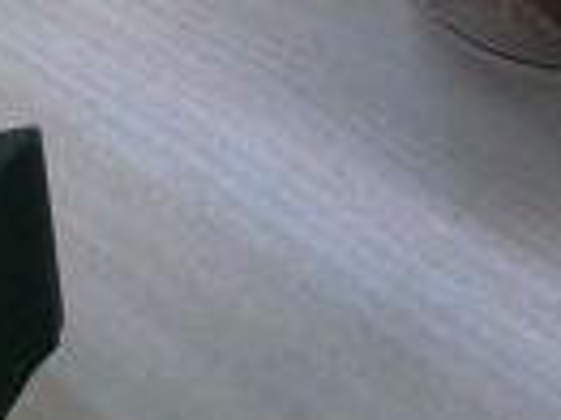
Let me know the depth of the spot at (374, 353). approx. 4.7 in
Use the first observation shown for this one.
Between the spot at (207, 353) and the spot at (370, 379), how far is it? approx. 0.8 in
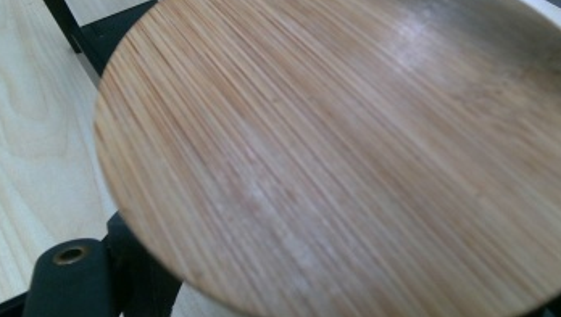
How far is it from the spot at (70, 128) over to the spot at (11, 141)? approx. 1.2 in
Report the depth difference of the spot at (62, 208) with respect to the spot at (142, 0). approx. -3.5 in
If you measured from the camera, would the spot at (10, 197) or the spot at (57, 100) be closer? the spot at (10, 197)
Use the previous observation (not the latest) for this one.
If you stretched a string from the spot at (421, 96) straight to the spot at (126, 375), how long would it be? approx. 2.1 in
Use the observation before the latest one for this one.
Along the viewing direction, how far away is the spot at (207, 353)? approx. 4.9 in
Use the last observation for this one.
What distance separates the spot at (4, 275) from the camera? approx. 5.9 in
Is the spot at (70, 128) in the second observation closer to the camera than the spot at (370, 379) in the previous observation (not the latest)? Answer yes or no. no
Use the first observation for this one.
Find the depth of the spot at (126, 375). approx. 4.9 in
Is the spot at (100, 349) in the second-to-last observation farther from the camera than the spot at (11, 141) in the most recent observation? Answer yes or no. no
